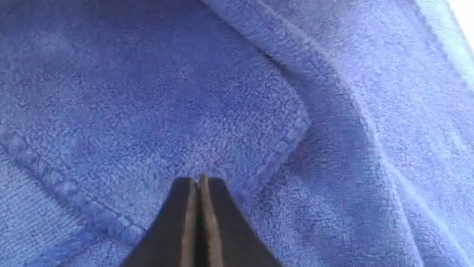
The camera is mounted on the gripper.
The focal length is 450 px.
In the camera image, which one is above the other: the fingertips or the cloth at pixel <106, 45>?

The cloth at pixel <106, 45>.

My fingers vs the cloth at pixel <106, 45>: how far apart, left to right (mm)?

Left by 32 millimetres.

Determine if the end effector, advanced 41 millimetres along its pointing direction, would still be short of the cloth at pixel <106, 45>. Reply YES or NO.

YES.

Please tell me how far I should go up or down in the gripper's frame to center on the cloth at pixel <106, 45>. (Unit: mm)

Up by 29 millimetres.

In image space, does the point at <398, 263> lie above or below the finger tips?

Below.

